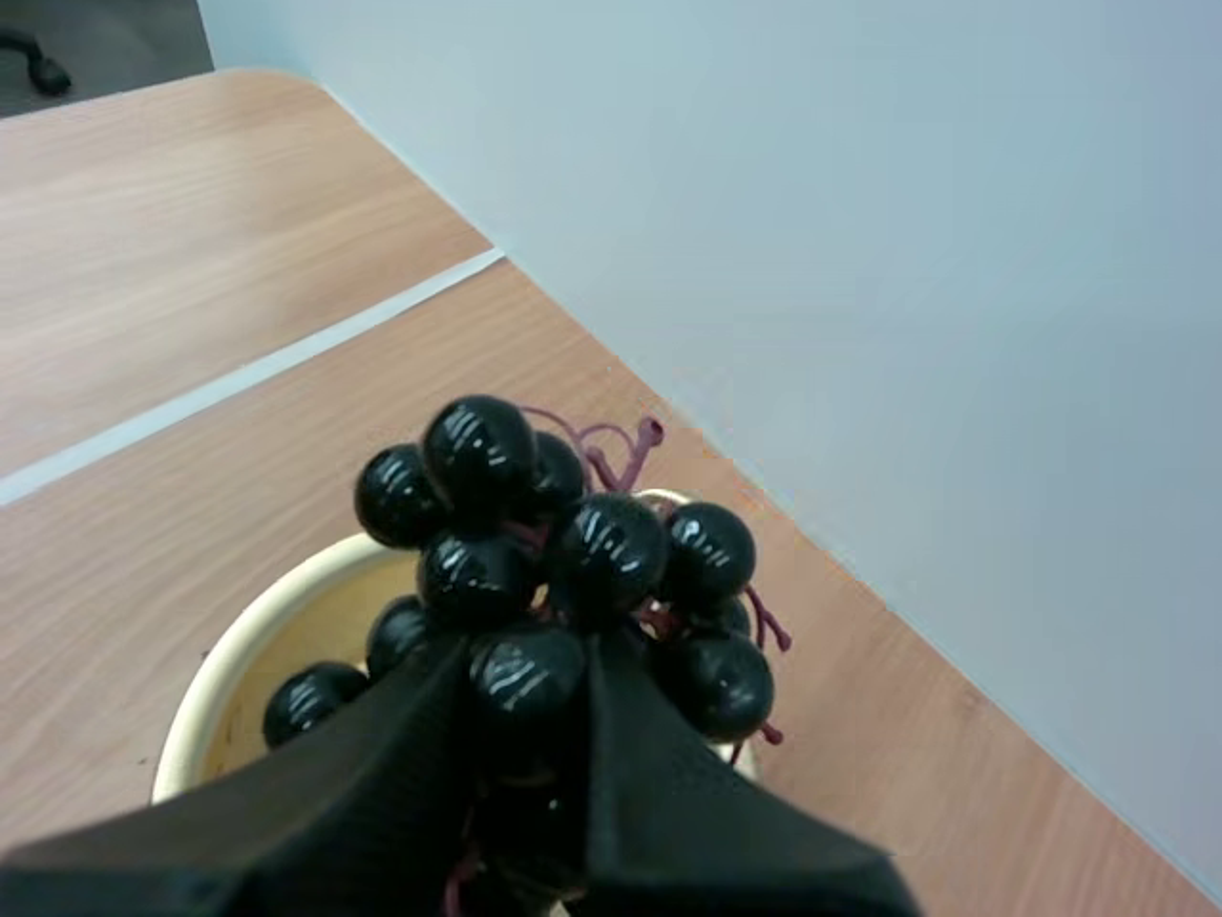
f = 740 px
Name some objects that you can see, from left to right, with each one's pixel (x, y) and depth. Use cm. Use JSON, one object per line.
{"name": "black chair caster", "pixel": [46, 75], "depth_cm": 143.6}
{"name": "cream bowl", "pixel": [325, 606], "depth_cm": 22.8}

